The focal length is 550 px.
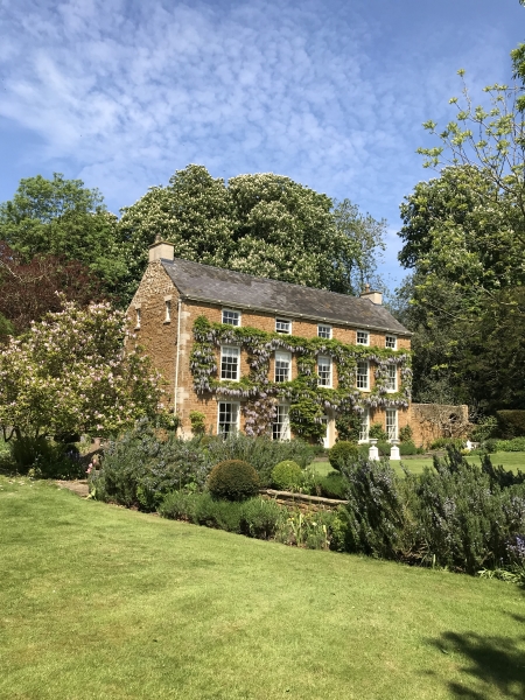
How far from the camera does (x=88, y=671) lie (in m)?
4.32

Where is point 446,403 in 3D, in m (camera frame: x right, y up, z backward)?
(11.88, -3.43, -35.84)

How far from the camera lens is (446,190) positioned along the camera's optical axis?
11312mm

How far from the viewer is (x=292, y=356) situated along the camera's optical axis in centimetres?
2789

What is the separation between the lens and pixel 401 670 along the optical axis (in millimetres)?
4594

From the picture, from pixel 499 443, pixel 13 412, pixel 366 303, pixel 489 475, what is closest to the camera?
pixel 489 475

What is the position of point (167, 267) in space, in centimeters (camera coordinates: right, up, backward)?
(-440, 380, -2564)

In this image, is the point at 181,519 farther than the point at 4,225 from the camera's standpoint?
No

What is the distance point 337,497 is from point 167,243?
18133 millimetres

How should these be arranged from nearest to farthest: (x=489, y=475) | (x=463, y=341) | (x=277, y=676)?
(x=277, y=676), (x=489, y=475), (x=463, y=341)

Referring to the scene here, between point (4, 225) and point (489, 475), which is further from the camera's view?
point (4, 225)

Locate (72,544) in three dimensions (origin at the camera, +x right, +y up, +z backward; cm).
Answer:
(-297, -304, -868)

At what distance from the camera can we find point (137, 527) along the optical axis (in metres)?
10.2

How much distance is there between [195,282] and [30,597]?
20536mm

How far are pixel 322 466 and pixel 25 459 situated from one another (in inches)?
403

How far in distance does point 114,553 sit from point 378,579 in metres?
3.81

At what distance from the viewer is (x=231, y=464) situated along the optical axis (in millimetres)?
11438

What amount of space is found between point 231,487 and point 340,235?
3459 centimetres

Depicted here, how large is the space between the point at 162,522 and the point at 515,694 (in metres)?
8.00

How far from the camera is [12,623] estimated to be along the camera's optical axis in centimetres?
528

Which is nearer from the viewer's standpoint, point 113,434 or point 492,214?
point 492,214

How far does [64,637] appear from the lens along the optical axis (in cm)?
499

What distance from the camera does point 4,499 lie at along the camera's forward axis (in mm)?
12609
